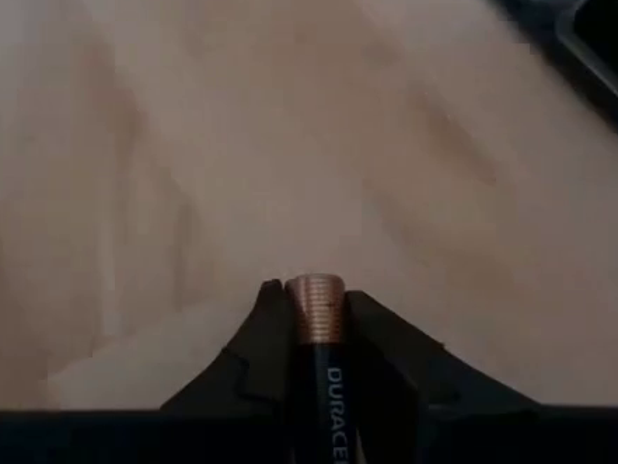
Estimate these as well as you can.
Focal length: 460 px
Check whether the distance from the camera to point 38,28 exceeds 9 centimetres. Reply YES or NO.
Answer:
YES.
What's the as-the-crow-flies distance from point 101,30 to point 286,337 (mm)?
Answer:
108 millimetres.
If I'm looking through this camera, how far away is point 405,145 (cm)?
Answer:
13.3 centimetres.
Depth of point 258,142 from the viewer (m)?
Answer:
0.123 metres.
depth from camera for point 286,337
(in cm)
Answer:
7.9 centimetres.
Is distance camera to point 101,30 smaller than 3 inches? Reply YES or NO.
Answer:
NO.
